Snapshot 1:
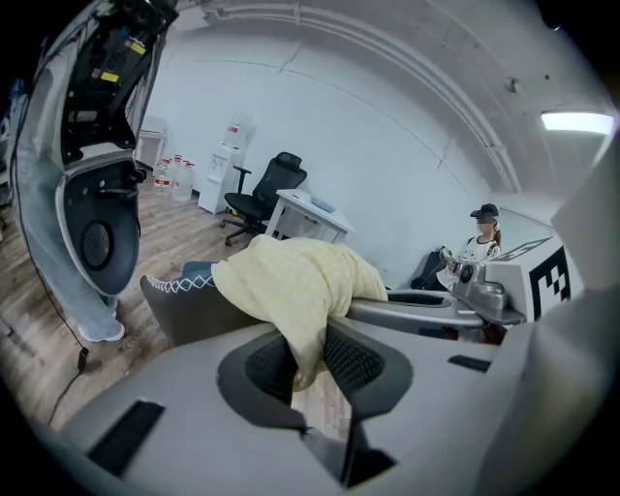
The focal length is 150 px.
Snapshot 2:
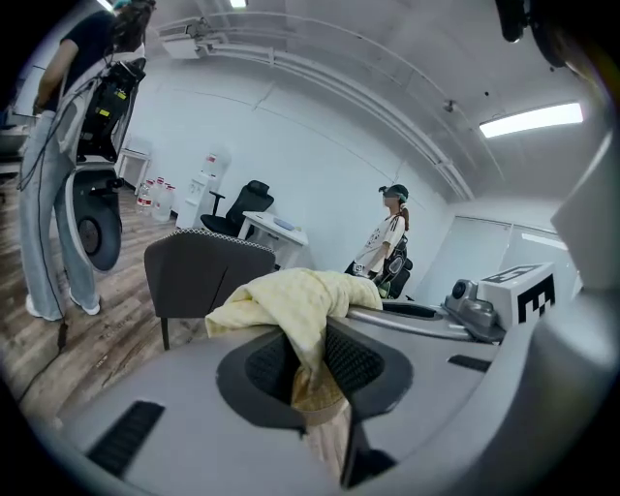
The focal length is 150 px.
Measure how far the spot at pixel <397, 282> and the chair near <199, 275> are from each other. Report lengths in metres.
~2.64 meters
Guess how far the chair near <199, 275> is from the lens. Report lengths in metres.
~0.34 meters
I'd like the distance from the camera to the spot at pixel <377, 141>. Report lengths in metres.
~1.87 meters
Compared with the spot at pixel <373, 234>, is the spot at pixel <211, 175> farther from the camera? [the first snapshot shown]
no
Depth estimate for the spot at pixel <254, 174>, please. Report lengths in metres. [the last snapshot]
~1.83 meters
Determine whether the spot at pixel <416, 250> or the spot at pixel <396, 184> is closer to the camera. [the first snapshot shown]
the spot at pixel <396, 184>
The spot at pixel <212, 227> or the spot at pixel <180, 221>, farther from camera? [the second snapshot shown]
the spot at pixel <180, 221>
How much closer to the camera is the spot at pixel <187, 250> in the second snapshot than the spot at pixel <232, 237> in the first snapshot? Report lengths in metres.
1.18 meters
